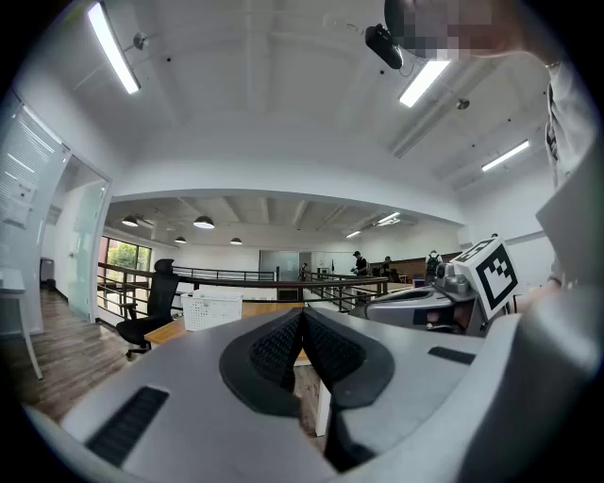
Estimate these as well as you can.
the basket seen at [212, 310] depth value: 0.68 m.
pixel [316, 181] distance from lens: 1.98 m.
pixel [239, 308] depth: 0.78 m.
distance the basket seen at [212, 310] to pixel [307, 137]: 2.71 m.
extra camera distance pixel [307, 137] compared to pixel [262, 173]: 0.30 m.
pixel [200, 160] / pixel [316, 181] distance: 1.81 m.
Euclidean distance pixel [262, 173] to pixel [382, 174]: 2.12 m.
